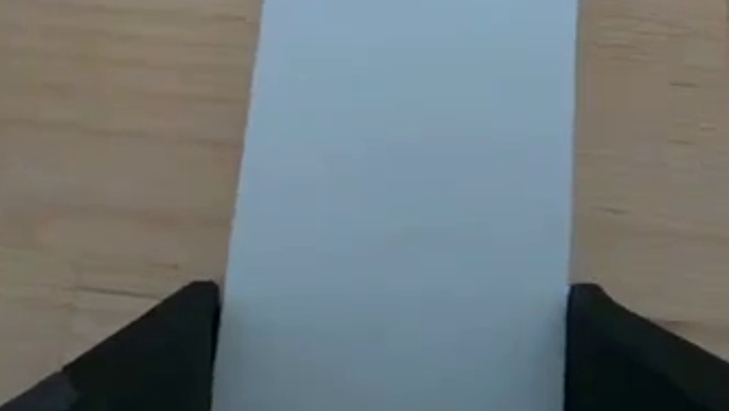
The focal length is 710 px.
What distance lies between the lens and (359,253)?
0.111 metres

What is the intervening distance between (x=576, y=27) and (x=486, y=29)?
1.9cm

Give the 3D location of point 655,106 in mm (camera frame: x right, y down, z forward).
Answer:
(49, -17, 123)

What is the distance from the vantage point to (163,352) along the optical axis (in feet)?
0.257

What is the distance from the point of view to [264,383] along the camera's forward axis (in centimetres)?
10.7

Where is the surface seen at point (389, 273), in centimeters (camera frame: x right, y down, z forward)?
(0.4, 1.0, 11.1)

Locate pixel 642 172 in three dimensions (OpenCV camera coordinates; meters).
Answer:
(0.046, -0.006, 0.121)

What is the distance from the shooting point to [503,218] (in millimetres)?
112

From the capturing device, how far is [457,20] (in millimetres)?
118

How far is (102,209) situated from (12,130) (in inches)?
0.86

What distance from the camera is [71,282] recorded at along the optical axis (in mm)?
116

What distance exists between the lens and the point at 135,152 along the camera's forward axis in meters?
0.119

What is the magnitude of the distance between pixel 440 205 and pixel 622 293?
0.033m

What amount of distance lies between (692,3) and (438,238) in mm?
63

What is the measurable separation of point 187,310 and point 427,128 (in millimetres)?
48

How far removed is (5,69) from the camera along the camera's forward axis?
4.77 inches

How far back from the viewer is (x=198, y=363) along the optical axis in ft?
0.285
